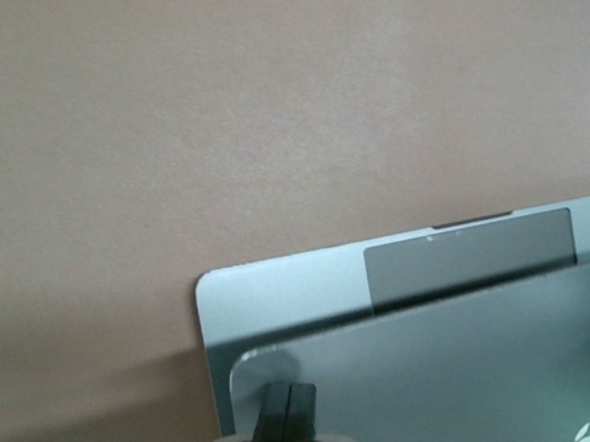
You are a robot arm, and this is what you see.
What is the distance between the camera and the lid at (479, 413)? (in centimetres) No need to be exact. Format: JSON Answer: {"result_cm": 23}
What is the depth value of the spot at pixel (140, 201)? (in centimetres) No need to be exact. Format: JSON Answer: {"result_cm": 23}
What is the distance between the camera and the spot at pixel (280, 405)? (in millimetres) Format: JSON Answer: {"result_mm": 146}
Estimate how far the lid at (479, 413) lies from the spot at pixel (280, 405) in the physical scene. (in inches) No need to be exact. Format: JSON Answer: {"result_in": 5}
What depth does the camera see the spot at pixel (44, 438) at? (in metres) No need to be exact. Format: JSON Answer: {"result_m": 0.22}
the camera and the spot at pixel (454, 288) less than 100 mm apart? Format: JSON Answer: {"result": false}
